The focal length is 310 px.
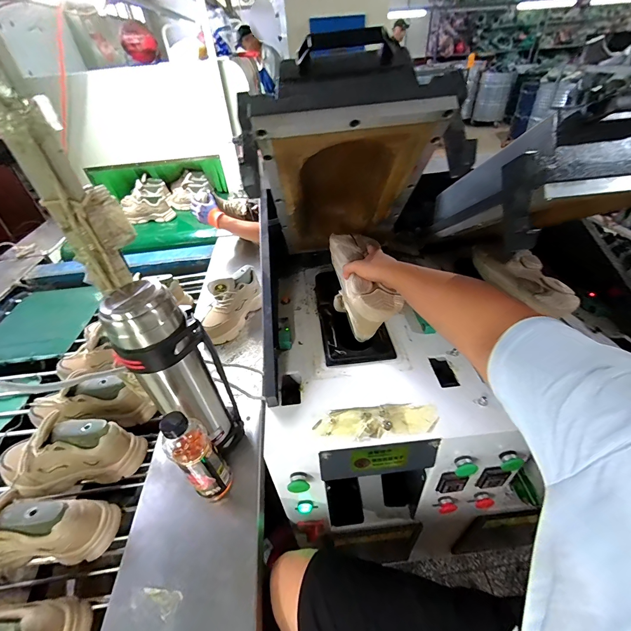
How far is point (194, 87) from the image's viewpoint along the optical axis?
5.454ft

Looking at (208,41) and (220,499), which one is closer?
(220,499)

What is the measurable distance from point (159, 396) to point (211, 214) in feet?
2.95

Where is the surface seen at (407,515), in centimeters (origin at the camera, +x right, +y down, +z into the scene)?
(23.1, 50.1, 78.8)

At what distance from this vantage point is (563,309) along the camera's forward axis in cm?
63.3

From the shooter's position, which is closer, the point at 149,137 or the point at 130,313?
the point at 130,313

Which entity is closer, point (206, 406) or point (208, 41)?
point (206, 406)

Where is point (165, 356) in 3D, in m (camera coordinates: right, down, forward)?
(-0.230, 0.063, 0.483)

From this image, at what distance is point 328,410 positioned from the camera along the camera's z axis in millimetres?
578

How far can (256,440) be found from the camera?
0.69 metres

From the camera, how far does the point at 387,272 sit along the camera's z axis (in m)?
0.56

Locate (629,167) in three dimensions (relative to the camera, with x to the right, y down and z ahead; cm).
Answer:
(45.7, -21.5, 45.9)

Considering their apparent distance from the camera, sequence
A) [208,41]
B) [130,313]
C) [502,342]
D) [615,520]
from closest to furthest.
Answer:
[615,520], [502,342], [130,313], [208,41]

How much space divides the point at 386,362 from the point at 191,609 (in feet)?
1.70

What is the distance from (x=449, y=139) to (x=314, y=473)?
588 millimetres

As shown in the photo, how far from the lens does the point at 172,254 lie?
56.65 inches

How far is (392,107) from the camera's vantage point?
42.0 cm

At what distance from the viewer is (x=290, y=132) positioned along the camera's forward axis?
433 millimetres

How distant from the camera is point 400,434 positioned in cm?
53.4

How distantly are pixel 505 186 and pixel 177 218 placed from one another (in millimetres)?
1763

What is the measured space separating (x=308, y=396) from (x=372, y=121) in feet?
1.52

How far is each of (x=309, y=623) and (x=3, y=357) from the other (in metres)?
1.25

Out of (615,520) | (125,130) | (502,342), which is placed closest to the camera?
(615,520)
